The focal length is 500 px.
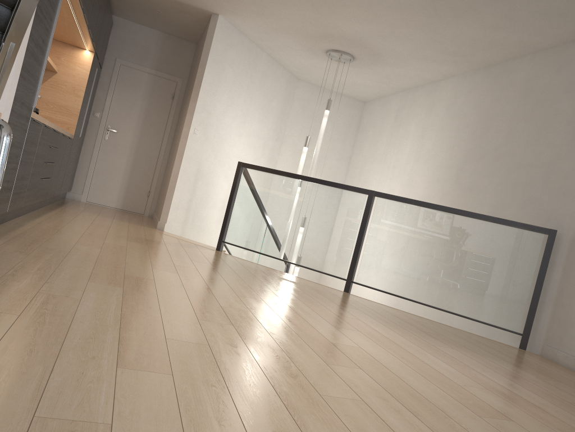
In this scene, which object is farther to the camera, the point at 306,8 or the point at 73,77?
the point at 73,77

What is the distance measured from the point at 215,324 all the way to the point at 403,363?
1.00 m

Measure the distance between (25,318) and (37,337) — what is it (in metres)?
0.20

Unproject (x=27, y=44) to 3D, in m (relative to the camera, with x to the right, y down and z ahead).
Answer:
(-1.54, -1.01, 2.94)

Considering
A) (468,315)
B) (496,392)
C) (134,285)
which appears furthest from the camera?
(468,315)

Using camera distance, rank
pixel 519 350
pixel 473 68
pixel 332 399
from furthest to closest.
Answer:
pixel 473 68
pixel 519 350
pixel 332 399

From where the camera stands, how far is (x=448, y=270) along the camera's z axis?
4368 mm

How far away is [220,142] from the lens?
6.61 meters

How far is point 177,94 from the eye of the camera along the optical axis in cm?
748

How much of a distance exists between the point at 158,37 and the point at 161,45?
0.12 m

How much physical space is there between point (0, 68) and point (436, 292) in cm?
393

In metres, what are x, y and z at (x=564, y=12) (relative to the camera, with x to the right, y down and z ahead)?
(2.22, -1.63, 3.99)

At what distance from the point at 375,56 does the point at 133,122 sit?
11.8 feet

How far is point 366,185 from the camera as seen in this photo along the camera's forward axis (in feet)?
24.9

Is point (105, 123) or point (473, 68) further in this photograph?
point (105, 123)

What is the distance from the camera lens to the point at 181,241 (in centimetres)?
549

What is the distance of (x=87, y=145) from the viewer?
718 cm

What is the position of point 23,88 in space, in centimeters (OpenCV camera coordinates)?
(-165, -80, 311)

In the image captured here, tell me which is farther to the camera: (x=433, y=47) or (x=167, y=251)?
(x=433, y=47)

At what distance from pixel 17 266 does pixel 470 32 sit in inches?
171

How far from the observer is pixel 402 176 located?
6.65 metres

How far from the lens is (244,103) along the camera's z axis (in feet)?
22.6

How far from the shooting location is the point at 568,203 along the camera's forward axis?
407 centimetres
